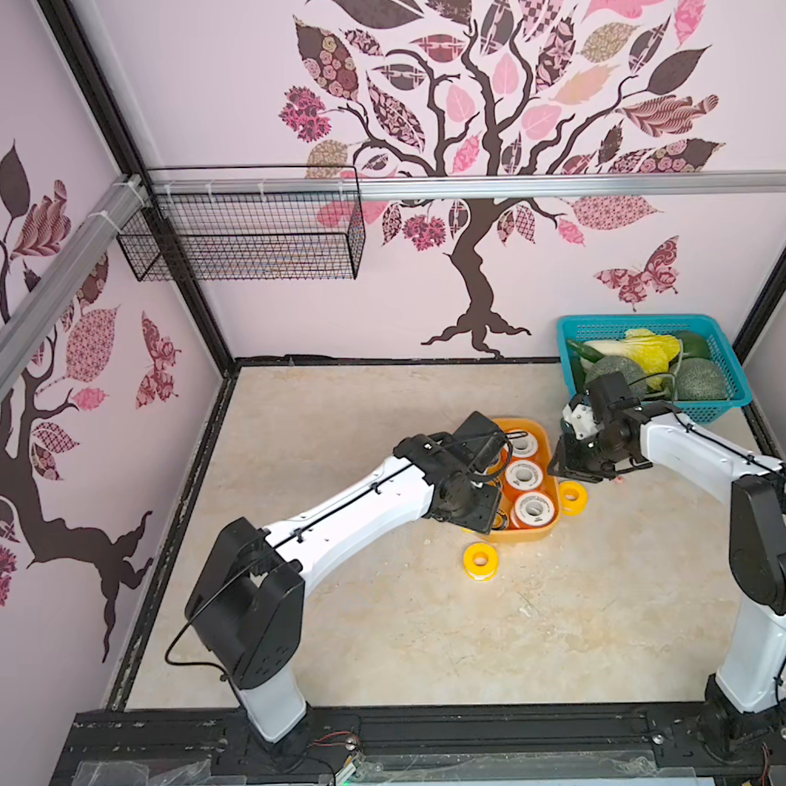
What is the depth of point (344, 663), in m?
0.83
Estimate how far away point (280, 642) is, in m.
0.47
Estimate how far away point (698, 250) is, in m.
1.07
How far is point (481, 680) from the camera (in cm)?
81.2
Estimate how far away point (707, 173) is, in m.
0.94
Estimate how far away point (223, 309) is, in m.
1.20
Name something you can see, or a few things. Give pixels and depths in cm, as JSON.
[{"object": "teal plastic basket", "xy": [587, 329], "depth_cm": 119.3}, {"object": "black base rail", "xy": [777, 763], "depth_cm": 73.1}]
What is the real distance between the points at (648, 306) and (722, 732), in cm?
81.4
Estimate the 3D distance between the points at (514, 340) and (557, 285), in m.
0.17
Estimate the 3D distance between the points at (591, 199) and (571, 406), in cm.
39.8
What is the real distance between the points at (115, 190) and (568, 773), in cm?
110.6
